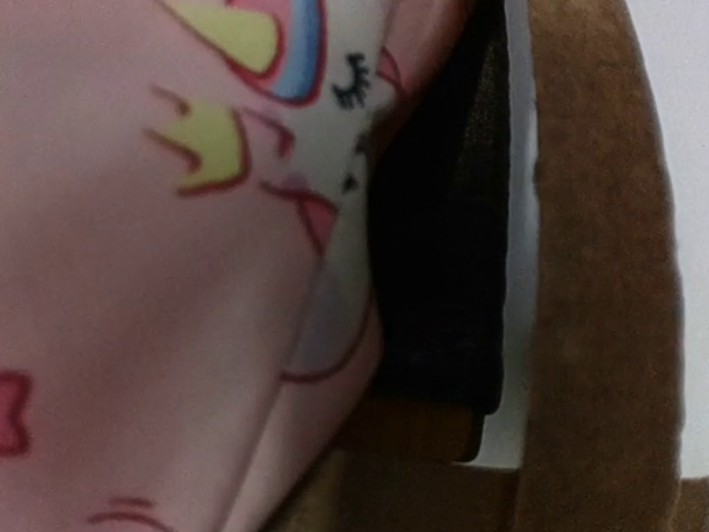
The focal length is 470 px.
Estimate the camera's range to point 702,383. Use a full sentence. The camera's distance to point 702,383 comes out to 10.5 cm.
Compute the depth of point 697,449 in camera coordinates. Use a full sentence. The camera's distance to point 697,449 comes out to 9.8 cm.
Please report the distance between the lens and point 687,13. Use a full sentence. Looking through the camera, point 687,13 is about 15.0 cm away.
